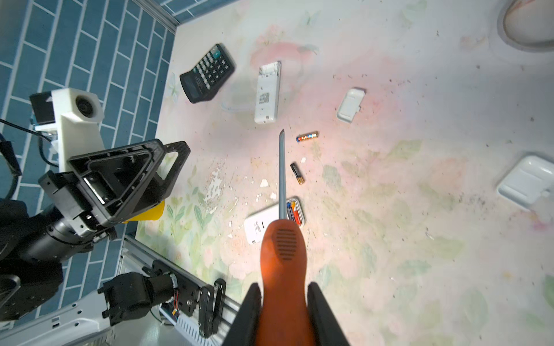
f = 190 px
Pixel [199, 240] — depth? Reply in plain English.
It's about 50.4 centimeters away.
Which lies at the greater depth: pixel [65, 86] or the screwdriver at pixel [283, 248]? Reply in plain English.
Pixel [65, 86] is further away.
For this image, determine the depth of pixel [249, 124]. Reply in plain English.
46.8 centimeters.
